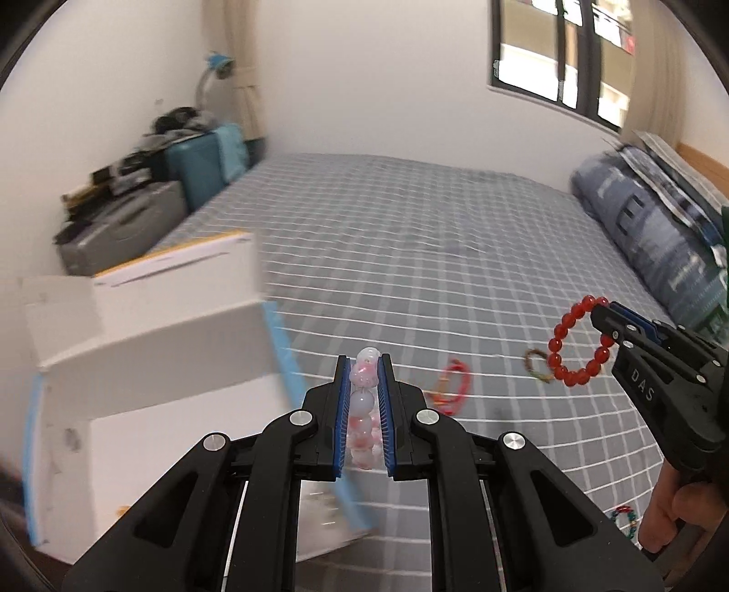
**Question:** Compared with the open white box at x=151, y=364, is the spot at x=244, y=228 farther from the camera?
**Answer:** Yes.

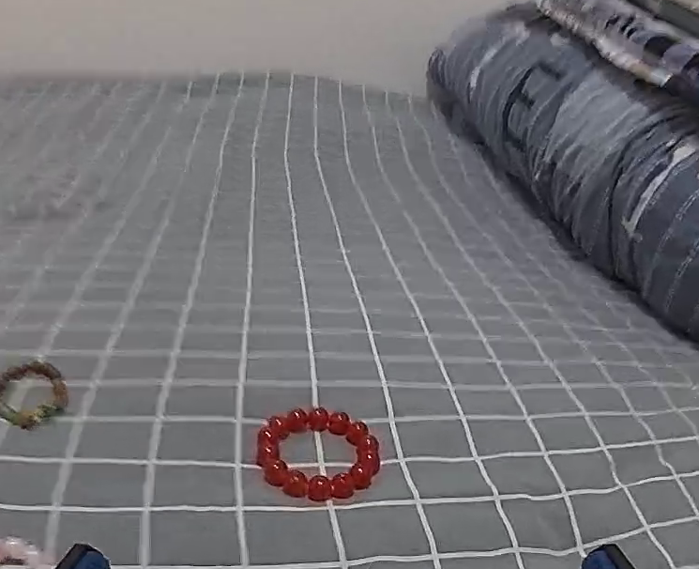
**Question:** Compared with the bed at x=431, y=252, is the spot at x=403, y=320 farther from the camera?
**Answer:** No.

